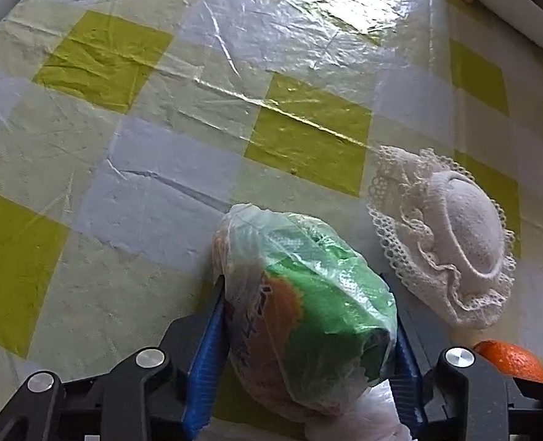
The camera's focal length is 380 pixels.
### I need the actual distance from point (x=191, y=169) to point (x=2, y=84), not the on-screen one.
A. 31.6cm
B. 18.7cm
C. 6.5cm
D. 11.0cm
D

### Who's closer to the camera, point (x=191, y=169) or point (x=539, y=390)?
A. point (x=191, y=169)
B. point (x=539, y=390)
B

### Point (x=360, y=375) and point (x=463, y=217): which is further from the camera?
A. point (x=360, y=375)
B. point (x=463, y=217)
B

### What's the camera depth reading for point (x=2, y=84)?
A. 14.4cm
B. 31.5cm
A

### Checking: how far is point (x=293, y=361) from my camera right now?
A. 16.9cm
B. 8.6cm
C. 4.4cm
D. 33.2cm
B

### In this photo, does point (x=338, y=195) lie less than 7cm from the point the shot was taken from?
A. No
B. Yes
A

